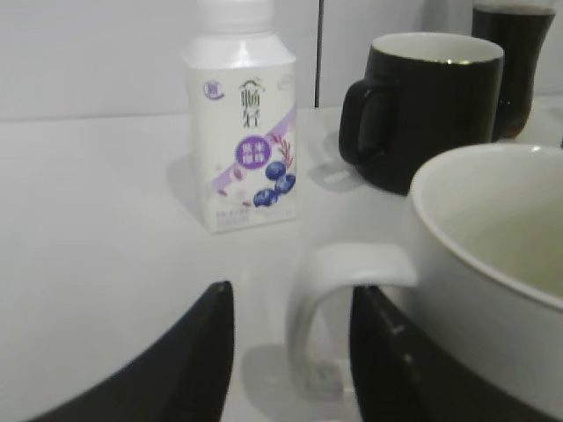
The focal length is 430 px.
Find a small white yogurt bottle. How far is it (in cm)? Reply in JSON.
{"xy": [244, 132], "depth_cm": 21.8}
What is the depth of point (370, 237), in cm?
23.9
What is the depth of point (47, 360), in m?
0.169
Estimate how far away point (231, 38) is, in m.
0.205
